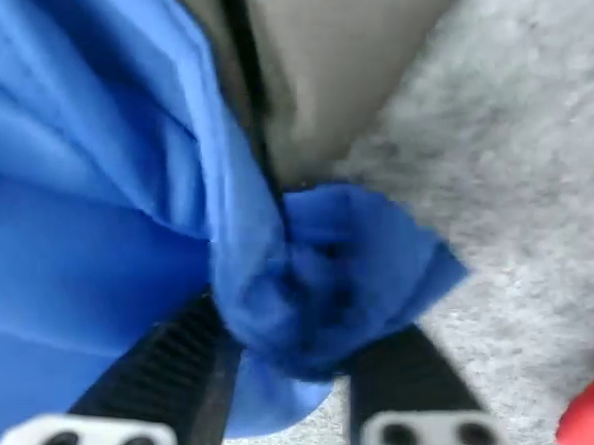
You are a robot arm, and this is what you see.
1. Find the distance between pixel (x=480, y=323) and the camera. (Unit: m) Answer in a sentence.
The scene depth at pixel (x=480, y=323) is 0.148 metres.
2. Please report the distance between the lens and pixel (x=306, y=179). (Unit: m) Answer in a sentence.
Along the camera's viewing axis, pixel (x=306, y=179) is 0.104 metres out.
3. Find the depth of pixel (x=401, y=148). (Unit: m) Answer in a sentence.
Pixel (x=401, y=148) lies at roughly 0.101 metres from the camera.
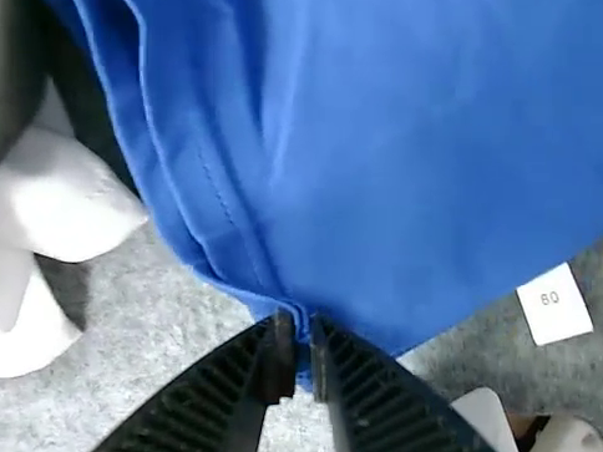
4. Find the distance between pixel (x=528, y=400) and the camera. (Unit: m) Answer in a sentence.
The scene depth at pixel (x=528, y=400) is 0.190 metres.
5. Please report the distance between the lens and pixel (x=531, y=37). (Unit: m) Answer in a sentence.
Along the camera's viewing axis, pixel (x=531, y=37) is 0.148 metres out.
6. Find the depth of pixel (x=277, y=380). (Unit: m) Answer in a sentence.
Pixel (x=277, y=380) lies at roughly 0.121 metres from the camera.
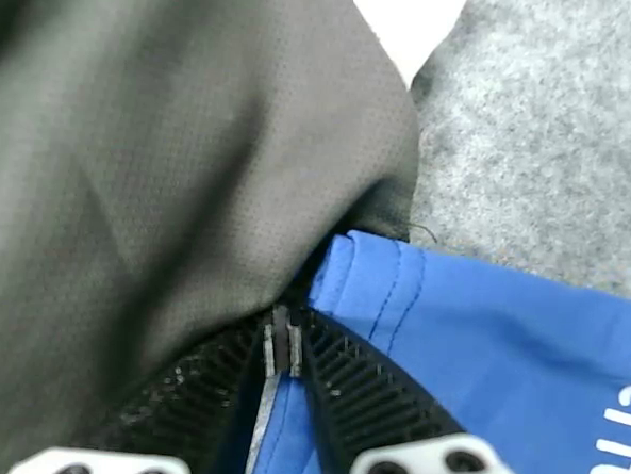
7. Find the distance between pixel (x=369, y=69) and the camera. (Unit: m) Answer in a sentence.
The scene depth at pixel (x=369, y=69) is 0.109 metres.
8. Please report the distance between the lens and pixel (x=222, y=365). (Unit: m) Answer in a sentence.
Along the camera's viewing axis, pixel (x=222, y=365) is 0.100 metres out.
9. Find the depth of pixel (x=100, y=88). (Unit: m) Answer in a sentence.
Pixel (x=100, y=88) lies at roughly 0.092 metres from the camera.
